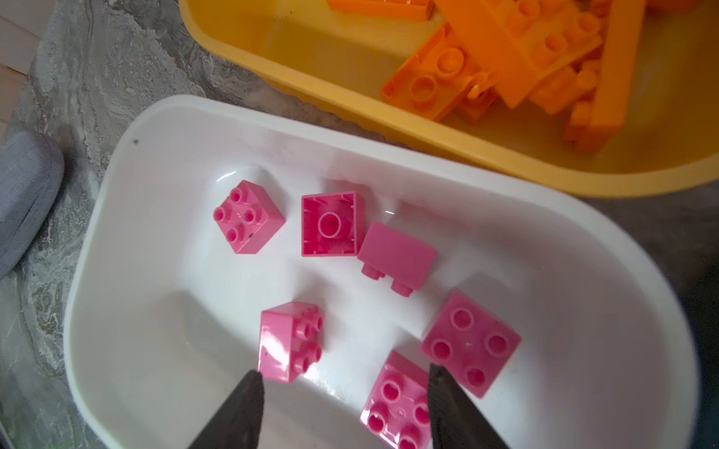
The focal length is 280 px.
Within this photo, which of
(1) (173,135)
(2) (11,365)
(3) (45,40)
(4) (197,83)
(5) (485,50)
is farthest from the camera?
(3) (45,40)

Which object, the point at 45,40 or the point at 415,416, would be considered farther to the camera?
the point at 45,40

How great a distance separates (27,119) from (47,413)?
291 millimetres

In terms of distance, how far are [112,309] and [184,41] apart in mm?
204

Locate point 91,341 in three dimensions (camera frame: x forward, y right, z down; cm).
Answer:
(15.1, -15.4, 6.3)

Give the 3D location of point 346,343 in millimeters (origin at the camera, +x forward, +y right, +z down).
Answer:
(165, -9, 65)

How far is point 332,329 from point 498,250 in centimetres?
10.0

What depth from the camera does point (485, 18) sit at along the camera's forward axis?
0.117m

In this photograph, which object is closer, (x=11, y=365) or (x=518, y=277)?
(x=518, y=277)

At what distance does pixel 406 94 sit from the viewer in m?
0.149

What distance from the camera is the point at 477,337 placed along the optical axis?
5.11 inches

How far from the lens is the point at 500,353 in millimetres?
123

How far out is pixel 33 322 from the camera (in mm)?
255

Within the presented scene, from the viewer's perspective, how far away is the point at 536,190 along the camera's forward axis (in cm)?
9.0

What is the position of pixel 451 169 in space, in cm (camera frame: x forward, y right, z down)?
(9.6, 3.0, -1.7)

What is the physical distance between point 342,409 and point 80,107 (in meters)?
0.354

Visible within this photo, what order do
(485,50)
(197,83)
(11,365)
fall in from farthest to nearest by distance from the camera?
(11,365) > (197,83) > (485,50)

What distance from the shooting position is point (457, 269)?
15.1cm

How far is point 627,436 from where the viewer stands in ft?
0.272

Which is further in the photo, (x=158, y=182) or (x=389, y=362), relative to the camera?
(x=158, y=182)

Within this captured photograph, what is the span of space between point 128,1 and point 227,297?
0.942 ft

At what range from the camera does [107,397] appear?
0.474ft

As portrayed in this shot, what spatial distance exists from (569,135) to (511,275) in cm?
6.3
